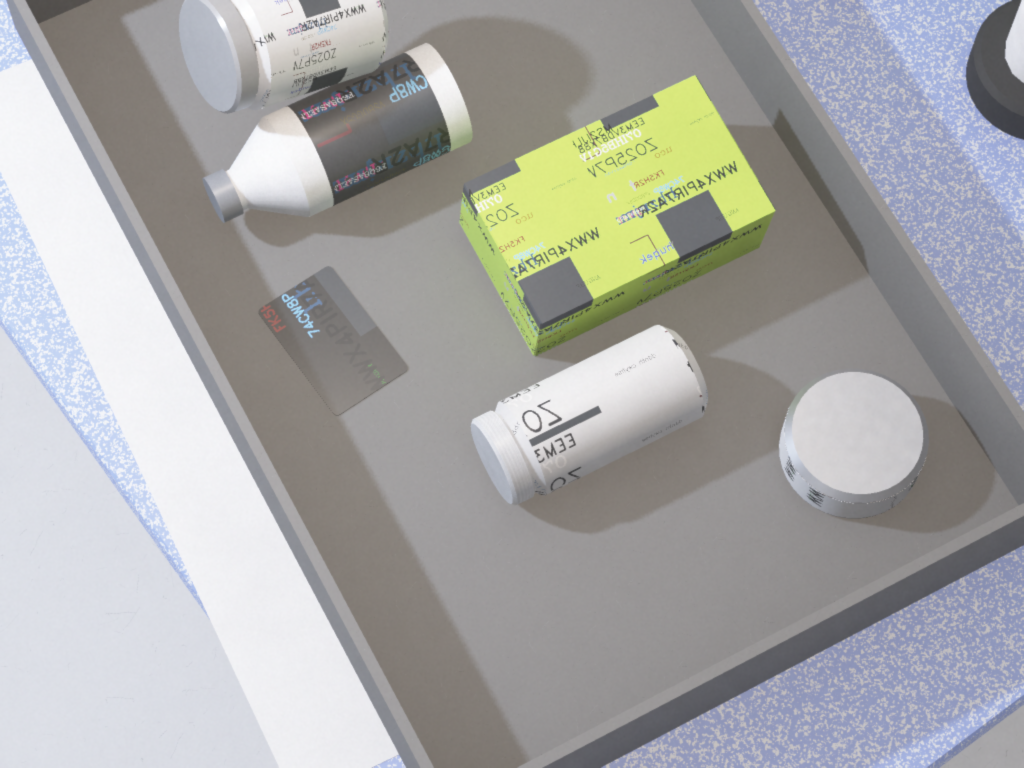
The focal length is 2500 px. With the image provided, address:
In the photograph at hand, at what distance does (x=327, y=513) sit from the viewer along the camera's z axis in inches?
58.20

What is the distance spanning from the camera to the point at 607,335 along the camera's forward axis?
5.005ft

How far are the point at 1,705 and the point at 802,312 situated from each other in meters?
0.939

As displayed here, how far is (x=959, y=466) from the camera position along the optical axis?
149.6 cm

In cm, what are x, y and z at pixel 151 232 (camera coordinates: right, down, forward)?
(-22.3, -9.4, 154.8)

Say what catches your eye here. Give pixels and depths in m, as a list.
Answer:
- box [615, 215]: 1.484 m
- card [333, 340]: 1.521 m

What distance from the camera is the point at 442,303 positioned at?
60.32 inches

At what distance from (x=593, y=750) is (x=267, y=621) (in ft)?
0.698

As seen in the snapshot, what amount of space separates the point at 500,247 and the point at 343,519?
0.185 meters

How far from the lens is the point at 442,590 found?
4.793 feet

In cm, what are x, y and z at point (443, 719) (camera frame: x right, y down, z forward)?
(-3.9, 19.2, 143.1)

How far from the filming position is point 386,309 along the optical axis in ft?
5.020

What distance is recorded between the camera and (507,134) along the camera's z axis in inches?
62.14

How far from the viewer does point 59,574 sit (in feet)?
7.247

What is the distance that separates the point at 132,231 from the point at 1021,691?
58.7cm
